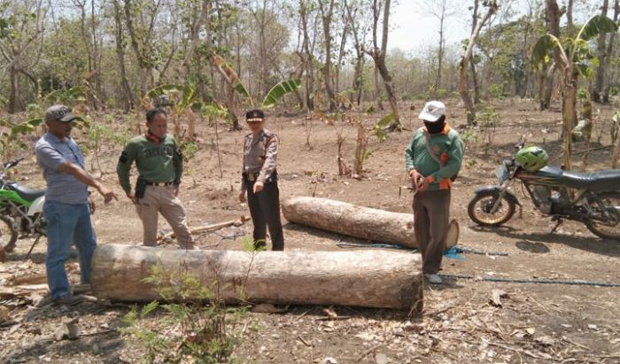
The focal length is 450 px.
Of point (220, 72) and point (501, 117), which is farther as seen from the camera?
point (501, 117)

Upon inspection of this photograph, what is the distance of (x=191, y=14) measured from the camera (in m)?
19.1

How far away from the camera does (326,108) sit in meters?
25.0

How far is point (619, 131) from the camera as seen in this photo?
739 cm

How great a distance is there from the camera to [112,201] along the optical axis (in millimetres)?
7840

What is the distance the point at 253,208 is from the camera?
4.74 m

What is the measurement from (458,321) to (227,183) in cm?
638

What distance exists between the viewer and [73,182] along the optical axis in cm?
374

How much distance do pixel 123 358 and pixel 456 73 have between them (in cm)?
4950

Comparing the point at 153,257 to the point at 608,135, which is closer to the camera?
the point at 153,257

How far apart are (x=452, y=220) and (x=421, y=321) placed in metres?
1.79

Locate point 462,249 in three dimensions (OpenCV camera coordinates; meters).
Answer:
(1.83, 0.81, 5.39)

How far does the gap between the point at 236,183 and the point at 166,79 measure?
17.0 metres

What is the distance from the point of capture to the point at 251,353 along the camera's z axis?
315cm

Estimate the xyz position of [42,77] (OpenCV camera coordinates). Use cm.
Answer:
(-1732, -676, 2916)

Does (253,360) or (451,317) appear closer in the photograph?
(253,360)

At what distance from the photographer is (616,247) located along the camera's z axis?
5.61 meters

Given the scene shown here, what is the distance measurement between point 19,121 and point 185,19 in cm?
807

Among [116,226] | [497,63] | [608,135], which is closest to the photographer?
[116,226]

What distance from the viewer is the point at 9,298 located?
392 cm

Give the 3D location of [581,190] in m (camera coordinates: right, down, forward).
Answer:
(3.58, 0.12, 5.95)

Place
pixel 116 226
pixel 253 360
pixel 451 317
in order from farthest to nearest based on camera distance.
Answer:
pixel 116 226, pixel 451 317, pixel 253 360

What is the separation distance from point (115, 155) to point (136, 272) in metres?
9.39
